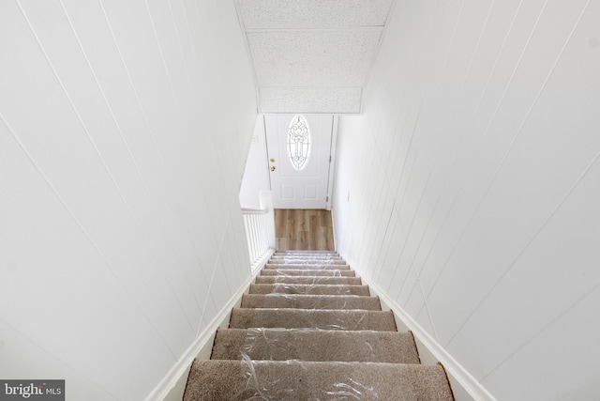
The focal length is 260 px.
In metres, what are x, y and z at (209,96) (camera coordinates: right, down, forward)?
(-0.40, -0.46, 1.14)

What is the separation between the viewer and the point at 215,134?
122 centimetres

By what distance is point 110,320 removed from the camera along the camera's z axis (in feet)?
1.89

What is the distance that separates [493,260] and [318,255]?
3466mm

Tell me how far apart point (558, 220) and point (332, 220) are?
4.48m

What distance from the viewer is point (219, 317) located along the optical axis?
4.33 feet

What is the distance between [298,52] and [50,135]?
208cm

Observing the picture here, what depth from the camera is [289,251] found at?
4.36m

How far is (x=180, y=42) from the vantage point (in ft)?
2.79

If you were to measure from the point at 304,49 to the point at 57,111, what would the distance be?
2029 millimetres

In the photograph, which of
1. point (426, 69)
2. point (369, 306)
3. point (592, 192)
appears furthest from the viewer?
point (369, 306)

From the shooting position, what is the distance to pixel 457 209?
0.87 m

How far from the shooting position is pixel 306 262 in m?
3.41

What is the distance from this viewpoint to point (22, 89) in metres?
0.36

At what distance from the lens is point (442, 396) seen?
0.92m

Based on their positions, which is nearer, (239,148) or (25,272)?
(25,272)

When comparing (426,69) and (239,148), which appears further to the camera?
(239,148)

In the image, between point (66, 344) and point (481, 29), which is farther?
point (481, 29)

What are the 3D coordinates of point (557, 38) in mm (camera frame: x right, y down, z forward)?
(506, -319, 509)

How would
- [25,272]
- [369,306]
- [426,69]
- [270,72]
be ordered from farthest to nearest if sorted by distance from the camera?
[270,72], [369,306], [426,69], [25,272]

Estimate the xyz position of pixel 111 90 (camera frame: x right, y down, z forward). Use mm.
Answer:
(-391, -227, 536)

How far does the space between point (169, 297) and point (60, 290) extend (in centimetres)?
42

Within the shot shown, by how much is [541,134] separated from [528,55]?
19 centimetres
